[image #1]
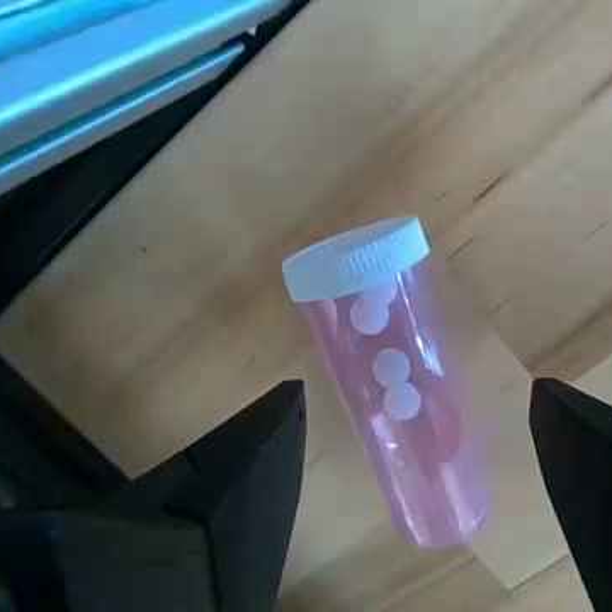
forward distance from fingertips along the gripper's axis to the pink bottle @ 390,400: 0.4 inches.
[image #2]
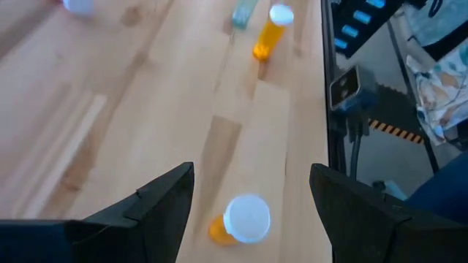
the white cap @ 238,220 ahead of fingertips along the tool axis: 0.6 inches.
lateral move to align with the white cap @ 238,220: Left 0.3 inches.
